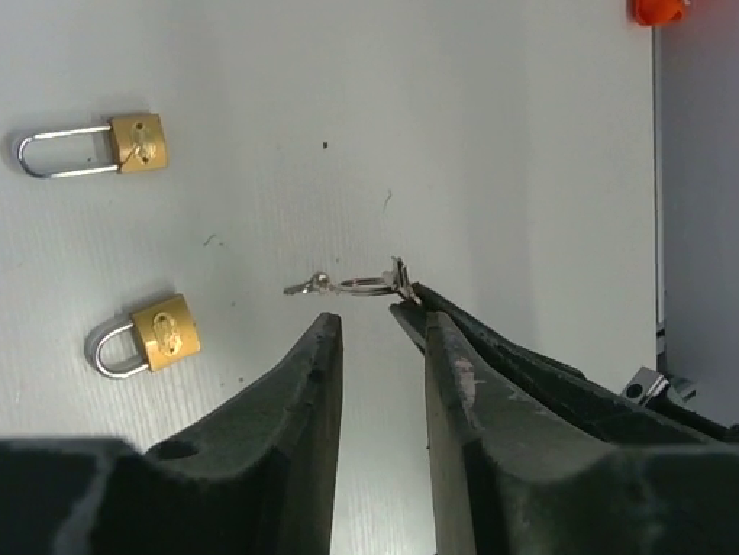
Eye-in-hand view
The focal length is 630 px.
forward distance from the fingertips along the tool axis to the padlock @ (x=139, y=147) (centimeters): 17
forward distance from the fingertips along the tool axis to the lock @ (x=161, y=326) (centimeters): 11
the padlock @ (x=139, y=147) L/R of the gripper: left
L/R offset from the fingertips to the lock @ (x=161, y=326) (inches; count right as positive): -5
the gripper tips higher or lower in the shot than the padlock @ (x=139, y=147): lower
